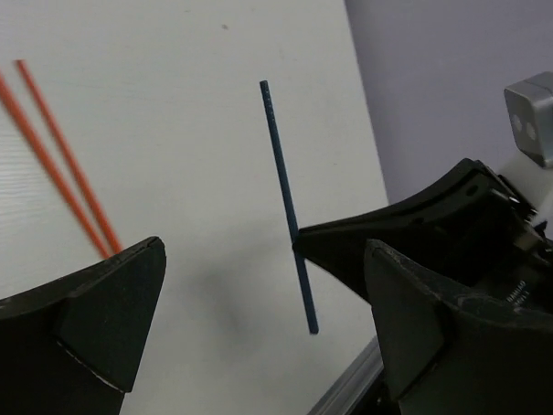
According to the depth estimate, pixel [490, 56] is 644 mm from the camera.
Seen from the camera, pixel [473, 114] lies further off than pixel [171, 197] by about 343 mm.
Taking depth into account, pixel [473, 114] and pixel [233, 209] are 536 mm apart.
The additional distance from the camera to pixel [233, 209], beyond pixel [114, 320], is 288 mm.
